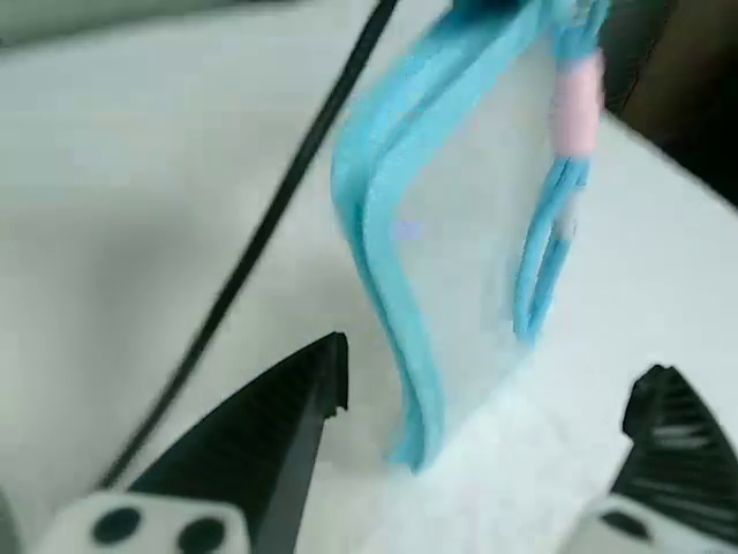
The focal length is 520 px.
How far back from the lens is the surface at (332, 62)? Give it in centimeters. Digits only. 52.4
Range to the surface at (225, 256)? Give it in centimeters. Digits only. 35.8
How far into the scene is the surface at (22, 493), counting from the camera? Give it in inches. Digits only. 10.1
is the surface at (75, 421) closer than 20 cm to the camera no
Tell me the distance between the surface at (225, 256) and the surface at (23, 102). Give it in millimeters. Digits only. 245
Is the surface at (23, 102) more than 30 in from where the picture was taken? no
